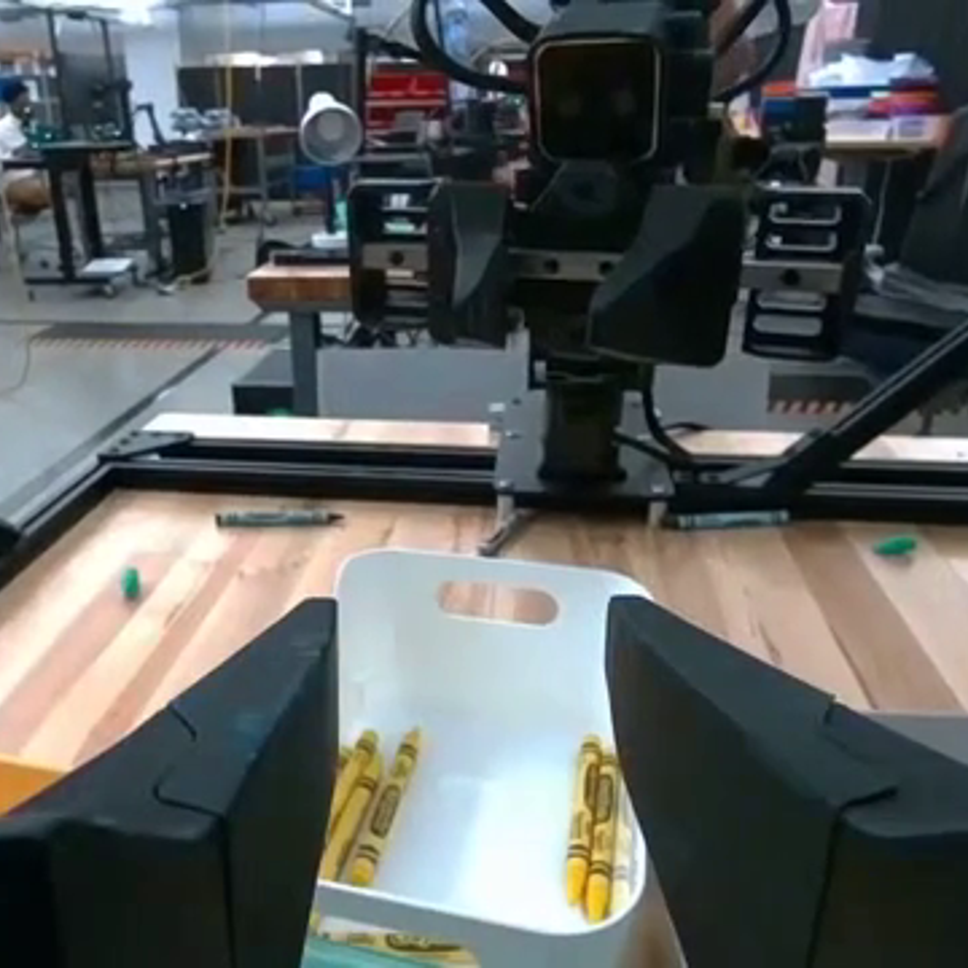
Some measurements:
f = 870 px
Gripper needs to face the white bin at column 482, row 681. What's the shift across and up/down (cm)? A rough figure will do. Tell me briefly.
3 cm right and 17 cm down, roughly.
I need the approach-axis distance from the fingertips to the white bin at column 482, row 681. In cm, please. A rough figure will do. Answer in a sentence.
It's 27 cm.
